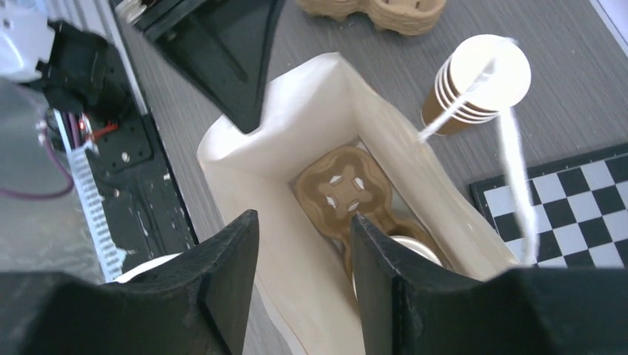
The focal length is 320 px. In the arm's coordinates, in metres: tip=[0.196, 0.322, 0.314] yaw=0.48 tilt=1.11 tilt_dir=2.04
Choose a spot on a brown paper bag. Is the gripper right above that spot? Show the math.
Brown paper bag: at (243, 166)
Going straight down, the gripper lands at: (304, 246)
Offset right in the image ≈ -0.047 m
Offset up in the image ≈ 0.053 m
Image right, in the arm's axes = (cos(yaw), sin(yaw)) = (cos(0.48), sin(0.48)) = (0.887, 0.462)
Image up, in the arm's axes = (-sin(yaw), cos(yaw)) = (-0.462, 0.887)
Move = offset right × image right + offset up × image up = -0.047 × (0.887, 0.462) + 0.053 × (-0.462, 0.887) = (-0.066, 0.025) m
New position = tip + move = (0.196, 0.322) + (-0.066, 0.025) = (0.130, 0.347) m
Length of the move = √((-0.066)² + 0.025²) = 0.071 m
Lined up (within 0.02 m)? 0.071 ≥ 0.02, so no
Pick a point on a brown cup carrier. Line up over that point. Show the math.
Brown cup carrier: at (404, 16)
Going straight down, the gripper lands at: (304, 246)
Offset right in the image ≈ 0.133 m
Offset up in the image ≈ 0.294 m
Image right, in the arm's axes = (cos(yaw), sin(yaw)) = (cos(0.48), sin(0.48)) = (0.887, 0.462)
Image up, in the arm's axes = (-sin(yaw), cos(yaw)) = (-0.462, 0.887)
Move = offset right × image right + offset up × image up = 0.133 × (0.887, 0.462) + 0.294 × (-0.462, 0.887) = (-0.018, 0.322) m
New position = tip + move = (0.196, 0.322) + (-0.018, 0.322) = (0.178, 0.644) m
Length of the move = √((-0.018)² + 0.322²) = 0.323 m
Lined up before moving (within 0.02 m)? 0.323 ≥ 0.02, so no
